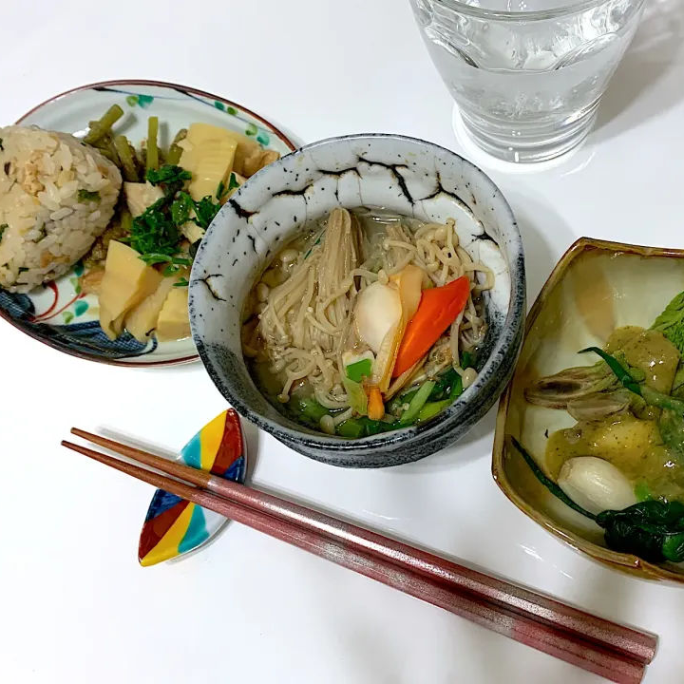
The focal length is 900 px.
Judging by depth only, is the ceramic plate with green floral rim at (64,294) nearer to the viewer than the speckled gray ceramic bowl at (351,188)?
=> No
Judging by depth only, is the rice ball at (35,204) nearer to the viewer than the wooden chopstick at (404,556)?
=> No
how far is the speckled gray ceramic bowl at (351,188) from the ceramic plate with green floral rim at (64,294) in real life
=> About 0.140 metres.
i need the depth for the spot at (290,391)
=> I'd estimate 0.319 metres.
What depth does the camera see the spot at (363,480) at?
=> Estimated at 0.326 metres.
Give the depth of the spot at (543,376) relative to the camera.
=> I'd say 0.316 metres.
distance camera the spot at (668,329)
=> About 0.312 metres from the camera.
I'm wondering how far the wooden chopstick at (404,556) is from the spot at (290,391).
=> Approximately 0.070 metres.
